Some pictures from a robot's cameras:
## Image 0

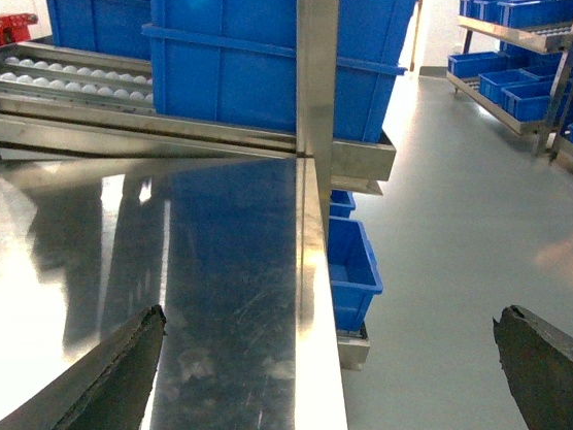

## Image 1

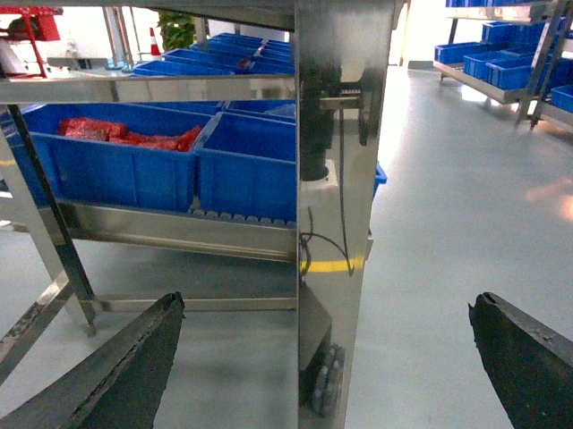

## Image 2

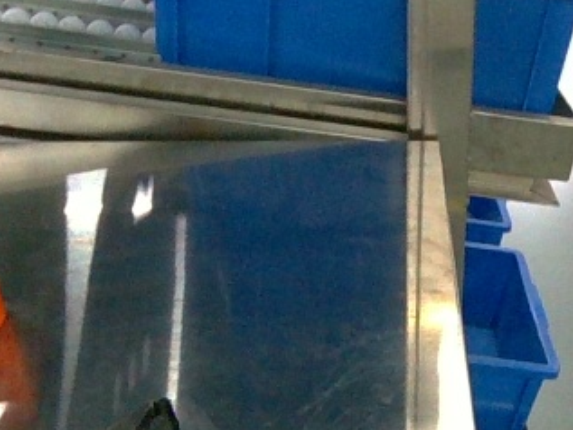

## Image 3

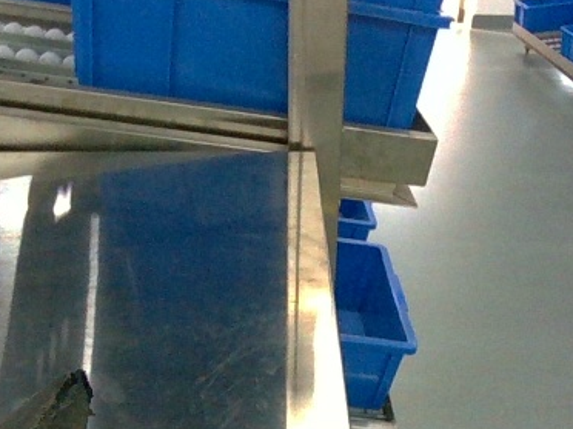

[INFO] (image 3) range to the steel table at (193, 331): 44cm
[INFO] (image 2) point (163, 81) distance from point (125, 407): 47cm
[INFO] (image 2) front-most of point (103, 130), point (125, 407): point (125, 407)
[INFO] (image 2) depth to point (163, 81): 81cm
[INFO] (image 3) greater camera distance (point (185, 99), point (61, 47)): point (61, 47)
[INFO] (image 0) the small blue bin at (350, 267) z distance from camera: 133cm
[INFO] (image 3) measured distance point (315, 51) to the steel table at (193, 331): 39cm
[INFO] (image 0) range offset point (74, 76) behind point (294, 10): 33cm
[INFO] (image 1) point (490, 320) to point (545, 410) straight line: 2cm
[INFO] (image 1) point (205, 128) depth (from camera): 98cm
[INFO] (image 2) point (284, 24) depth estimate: 81cm
